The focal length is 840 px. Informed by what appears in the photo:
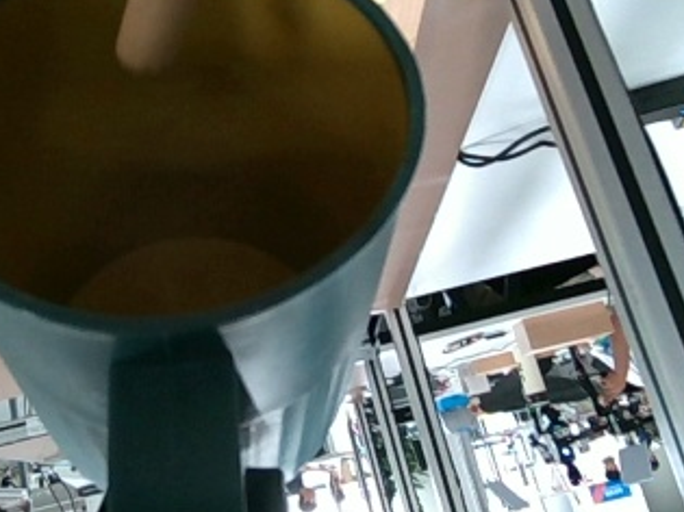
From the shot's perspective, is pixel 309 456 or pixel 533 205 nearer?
pixel 309 456

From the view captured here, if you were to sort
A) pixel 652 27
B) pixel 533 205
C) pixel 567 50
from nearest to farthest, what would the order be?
pixel 567 50
pixel 652 27
pixel 533 205

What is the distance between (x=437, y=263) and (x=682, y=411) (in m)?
1.016

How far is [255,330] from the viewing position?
0.112 metres

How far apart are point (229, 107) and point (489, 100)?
2.359 feet

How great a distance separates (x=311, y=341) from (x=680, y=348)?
42.3 cm

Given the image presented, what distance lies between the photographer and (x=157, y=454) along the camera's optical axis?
0.108 m

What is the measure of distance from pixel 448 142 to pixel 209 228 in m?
0.745

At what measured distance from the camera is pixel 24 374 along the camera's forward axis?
0.128 meters

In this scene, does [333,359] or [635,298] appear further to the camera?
[635,298]

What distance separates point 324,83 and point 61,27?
50 mm

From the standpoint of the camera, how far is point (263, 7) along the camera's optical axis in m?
0.152

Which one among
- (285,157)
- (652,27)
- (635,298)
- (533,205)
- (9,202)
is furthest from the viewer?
(533,205)

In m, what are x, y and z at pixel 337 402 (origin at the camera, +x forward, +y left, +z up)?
(0.158, 0.001, -0.027)

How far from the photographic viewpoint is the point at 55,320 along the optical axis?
0.104 metres

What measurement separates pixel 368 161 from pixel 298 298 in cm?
5.3

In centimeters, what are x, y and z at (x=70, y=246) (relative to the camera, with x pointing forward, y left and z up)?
(18.8, 6.3, 0.2)

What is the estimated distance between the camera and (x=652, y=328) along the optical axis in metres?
0.503

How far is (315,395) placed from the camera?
0.465ft

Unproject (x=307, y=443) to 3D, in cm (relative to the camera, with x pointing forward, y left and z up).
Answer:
(15.7, 0.7, -3.5)

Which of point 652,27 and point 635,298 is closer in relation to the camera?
point 635,298

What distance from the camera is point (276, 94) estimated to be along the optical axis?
0.167 metres

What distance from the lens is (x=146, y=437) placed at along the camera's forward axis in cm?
10.9
